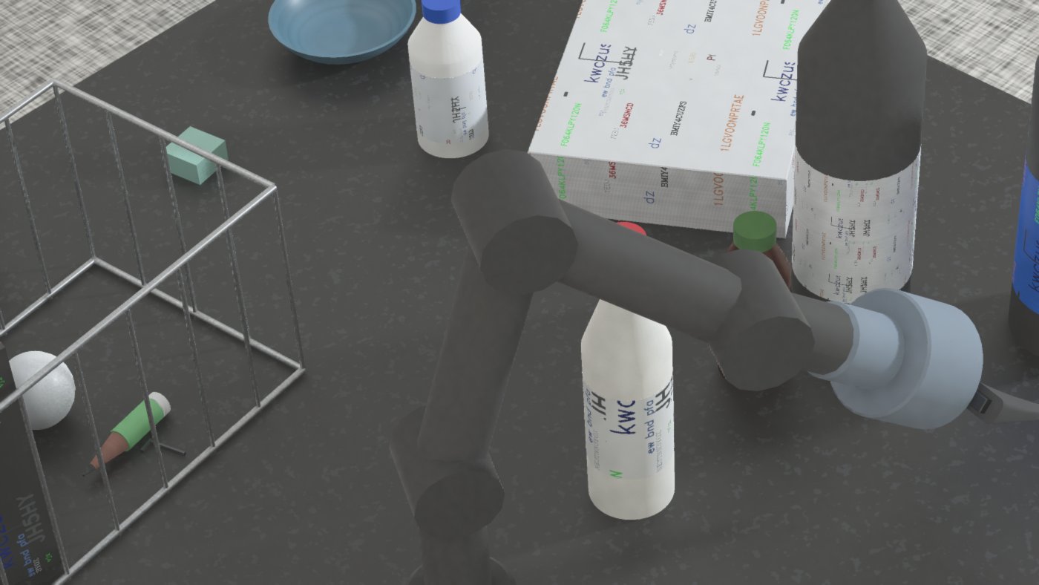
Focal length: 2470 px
Camera-to-bottle at (447,82) range? Report lengths in feet. Format: JSON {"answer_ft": 6.4}
does pixel (467,10) sit closer to the lens than the marker at (131,430) does
Format: JSON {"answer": false}
How much distance lies between pixel (692,30) and the bottle at (447,82), point to point? Report lengths in feet. Format: JSON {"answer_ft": 0.7}
Between the bowl at (340,27) and pixel (669,485), what's closest to the camera? Format: JSON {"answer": "pixel (669,485)"}
Could you estimate how far pixel (692,30) is from the camera? Report lengths in feet. Format: JSON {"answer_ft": 6.6}
Of the two, pixel (202,0) and pixel (908,252), which one is farther back? Format: JSON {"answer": "pixel (202,0)"}
